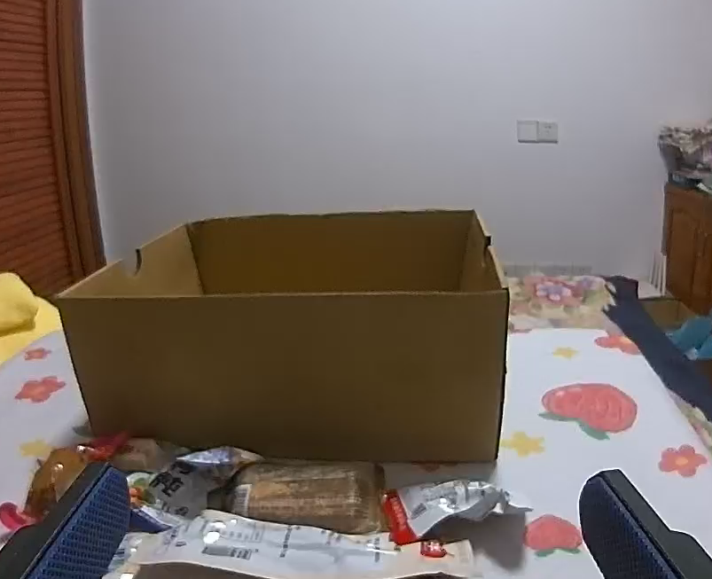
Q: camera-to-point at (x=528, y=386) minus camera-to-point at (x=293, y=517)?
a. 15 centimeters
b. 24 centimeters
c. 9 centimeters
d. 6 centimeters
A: a
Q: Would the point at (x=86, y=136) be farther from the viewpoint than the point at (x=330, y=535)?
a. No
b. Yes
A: b
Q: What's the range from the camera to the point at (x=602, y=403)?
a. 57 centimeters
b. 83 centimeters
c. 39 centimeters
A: c
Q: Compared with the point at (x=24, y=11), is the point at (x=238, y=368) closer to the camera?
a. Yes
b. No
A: a
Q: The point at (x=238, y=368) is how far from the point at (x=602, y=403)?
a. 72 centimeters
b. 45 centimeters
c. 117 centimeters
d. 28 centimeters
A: d
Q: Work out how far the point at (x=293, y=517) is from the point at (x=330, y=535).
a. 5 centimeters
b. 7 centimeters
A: a
